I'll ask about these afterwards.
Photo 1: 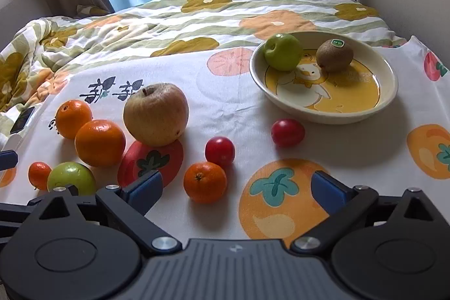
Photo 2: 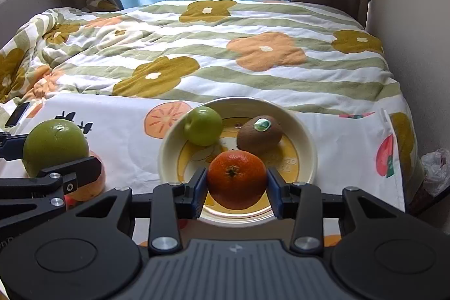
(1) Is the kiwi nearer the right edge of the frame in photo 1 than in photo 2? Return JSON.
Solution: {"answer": "yes"}
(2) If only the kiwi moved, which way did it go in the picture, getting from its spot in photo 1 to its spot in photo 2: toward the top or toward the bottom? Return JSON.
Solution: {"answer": "toward the bottom"}
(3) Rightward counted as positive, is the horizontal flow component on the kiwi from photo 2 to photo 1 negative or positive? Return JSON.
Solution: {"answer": "positive"}
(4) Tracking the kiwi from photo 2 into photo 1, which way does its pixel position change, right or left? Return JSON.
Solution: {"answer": "right"}
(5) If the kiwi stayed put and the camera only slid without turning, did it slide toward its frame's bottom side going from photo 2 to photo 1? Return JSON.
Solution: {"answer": "yes"}
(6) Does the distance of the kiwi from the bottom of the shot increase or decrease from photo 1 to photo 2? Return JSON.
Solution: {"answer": "decrease"}
